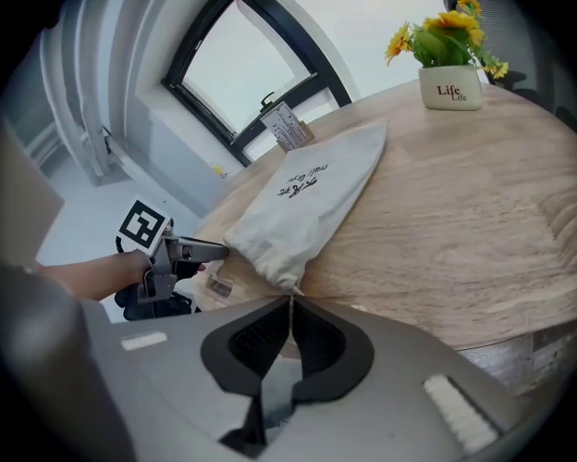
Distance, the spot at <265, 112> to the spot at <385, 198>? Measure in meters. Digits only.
1.028
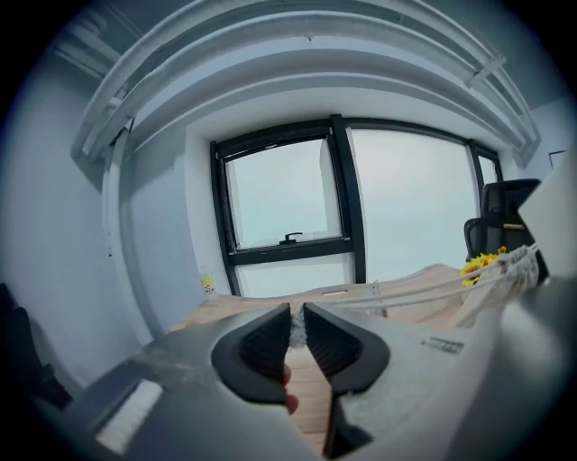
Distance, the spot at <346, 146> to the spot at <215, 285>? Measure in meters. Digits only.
1.184
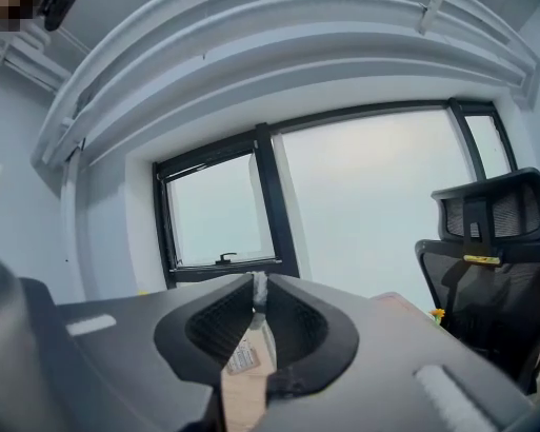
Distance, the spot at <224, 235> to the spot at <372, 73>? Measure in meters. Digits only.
1.326
